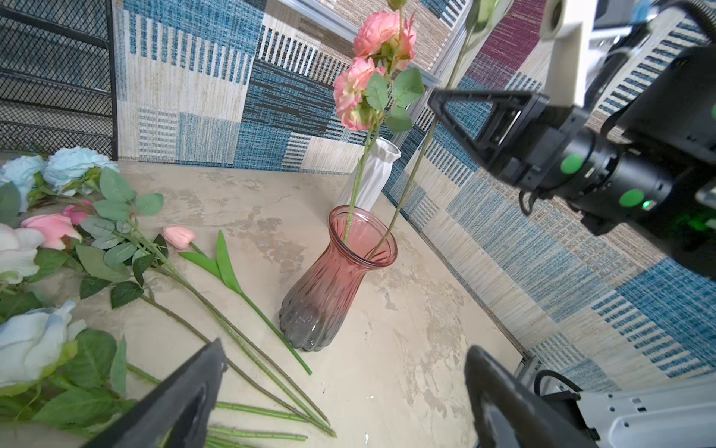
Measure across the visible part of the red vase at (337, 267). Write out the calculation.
Physical size ~ 22.3 cm
Opposite edges: (284, 336), (377, 218)
Size in pixels = sqrt((377 - 284)**2 + (336 - 218)**2) = 150 px
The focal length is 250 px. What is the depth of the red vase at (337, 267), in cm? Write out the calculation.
Depth = focal length * physical size / size in pixels = 250 * 22.3 / 150 = 37.2 cm
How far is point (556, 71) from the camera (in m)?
0.217
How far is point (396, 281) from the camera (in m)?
0.625
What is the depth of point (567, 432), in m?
0.058
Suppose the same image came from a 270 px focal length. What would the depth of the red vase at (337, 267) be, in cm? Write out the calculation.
Depth = focal length * physical size / size in pixels = 270 * 22.3 / 150 = 40.1 cm
